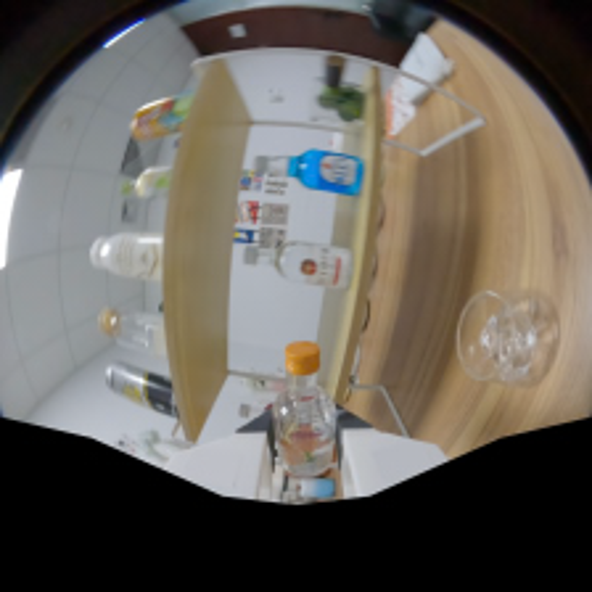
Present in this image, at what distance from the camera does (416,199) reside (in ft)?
1.223

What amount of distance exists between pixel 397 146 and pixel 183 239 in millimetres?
373

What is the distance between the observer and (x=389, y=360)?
16.97 inches

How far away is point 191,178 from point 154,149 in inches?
97.80

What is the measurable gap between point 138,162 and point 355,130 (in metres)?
2.316

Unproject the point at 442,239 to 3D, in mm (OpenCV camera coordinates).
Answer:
(219, -87, 287)

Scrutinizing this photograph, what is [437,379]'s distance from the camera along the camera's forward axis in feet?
0.853

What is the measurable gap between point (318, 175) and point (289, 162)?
3.2 centimetres

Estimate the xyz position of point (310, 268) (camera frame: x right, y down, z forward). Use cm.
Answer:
(1.2, -2.5, 19.6)

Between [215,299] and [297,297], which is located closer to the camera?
[215,299]

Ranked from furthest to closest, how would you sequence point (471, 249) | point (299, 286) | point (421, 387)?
1. point (299, 286)
2. point (421, 387)
3. point (471, 249)

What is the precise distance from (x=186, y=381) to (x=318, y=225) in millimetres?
1877

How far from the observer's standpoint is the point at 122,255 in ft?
0.630

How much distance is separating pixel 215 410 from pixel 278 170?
1.412 metres

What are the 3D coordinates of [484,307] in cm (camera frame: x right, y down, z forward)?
(15.4, 0.8, 14.1)

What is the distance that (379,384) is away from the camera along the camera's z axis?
0.456m

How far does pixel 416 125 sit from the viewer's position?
12.90 inches

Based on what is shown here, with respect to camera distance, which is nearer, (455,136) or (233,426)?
(455,136)

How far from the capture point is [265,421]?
111mm

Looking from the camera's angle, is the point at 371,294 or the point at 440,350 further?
the point at 371,294

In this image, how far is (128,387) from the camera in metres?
0.234

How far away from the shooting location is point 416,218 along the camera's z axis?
375 millimetres

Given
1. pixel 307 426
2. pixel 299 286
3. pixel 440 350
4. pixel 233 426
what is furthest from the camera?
pixel 299 286
